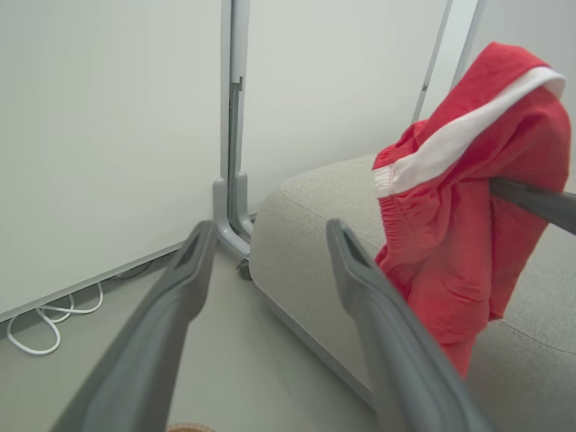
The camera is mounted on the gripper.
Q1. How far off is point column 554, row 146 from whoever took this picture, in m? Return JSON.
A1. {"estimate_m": 0.149}

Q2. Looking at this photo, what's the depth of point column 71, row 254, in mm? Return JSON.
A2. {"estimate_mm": 602}

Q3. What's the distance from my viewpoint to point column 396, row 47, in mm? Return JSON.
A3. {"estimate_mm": 1105}

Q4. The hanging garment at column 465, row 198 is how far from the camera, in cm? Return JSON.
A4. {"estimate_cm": 17.6}

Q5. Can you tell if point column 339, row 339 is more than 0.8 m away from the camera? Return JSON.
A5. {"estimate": false}

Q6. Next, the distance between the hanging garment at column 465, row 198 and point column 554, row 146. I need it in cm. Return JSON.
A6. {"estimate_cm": 4.9}

